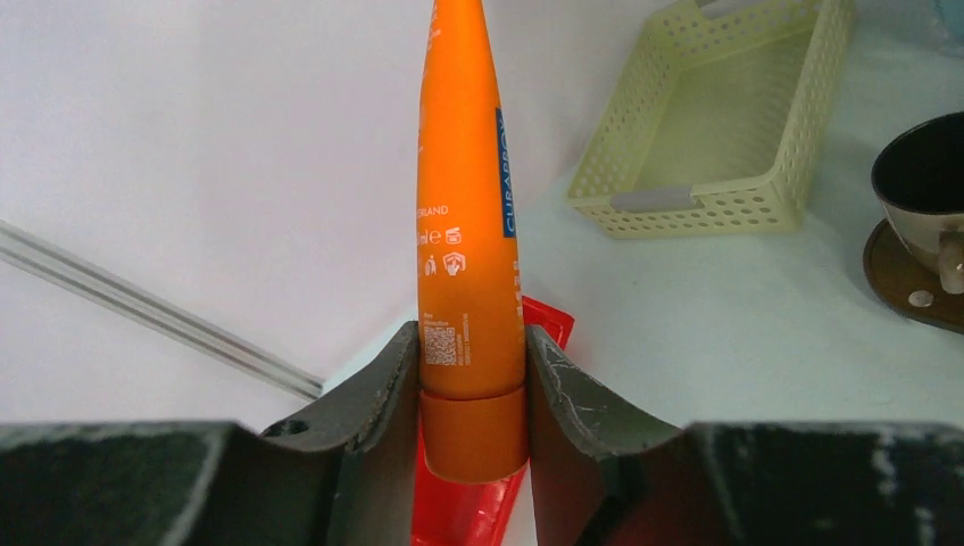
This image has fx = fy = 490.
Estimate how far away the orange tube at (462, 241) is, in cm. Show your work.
Actual size ≈ 2.4 cm
Endpoints: (418, 243), (515, 239)
Size in the image = √((515 − 418)² + (243 − 239)²) = 97 px
Distance = focal length × actual size ÷ size in the image = 490 × 2.4 ÷ 97 = 12.1 cm
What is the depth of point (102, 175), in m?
0.60
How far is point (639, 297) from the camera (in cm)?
47.8
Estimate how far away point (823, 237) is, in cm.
38.5
